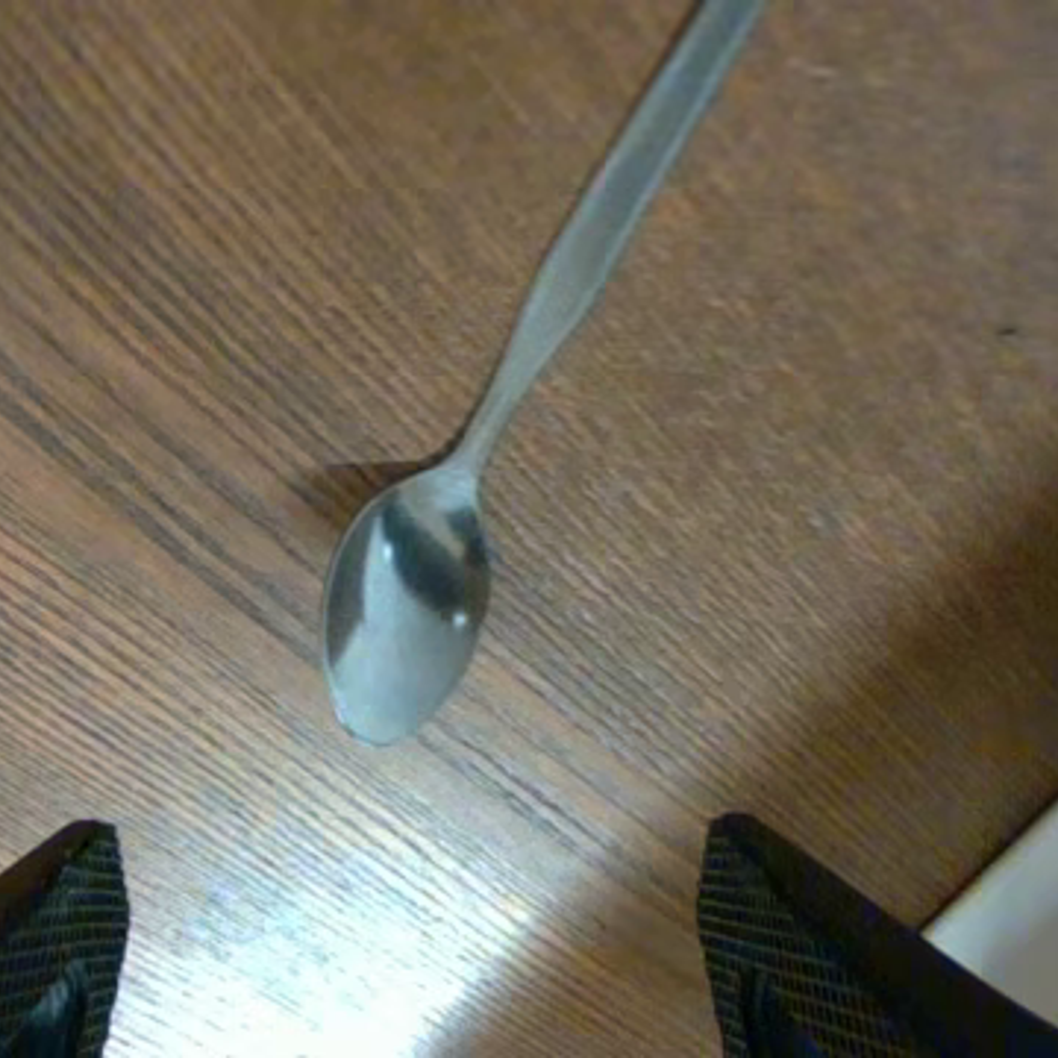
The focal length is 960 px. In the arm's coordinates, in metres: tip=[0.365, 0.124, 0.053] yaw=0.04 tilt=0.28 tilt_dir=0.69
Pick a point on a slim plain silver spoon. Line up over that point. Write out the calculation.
Slim plain silver spoon: pixel (407, 577)
Spot straight below the gripper: (340, 664)
Gap right in the picture: about 0.011 m
Gap up in the picture: about 0.013 m
Picture right, in the arm's axes = (cos(yaw), sin(yaw)) = (cos(0.04), sin(0.04)) = (0.999, 0.040)
Picture up, in the arm's axes = (-sin(yaw), cos(yaw)) = (-0.040, 0.999)
Move = gap right * picture right + gap up * picture up = 0.011 * (0.999, 0.040) + 0.013 * (-0.040, 0.999) = (0.010, 0.013) m
New position = tip + move = (0.365, 0.124) + (0.010, 0.013) = (0.375, 0.137) m
Distance to move = sqrt(0.010^2 + 0.013^2) = 0.016 m
Lined up before the move (within 0.02 m)? 0.016 < 0.02, so yes
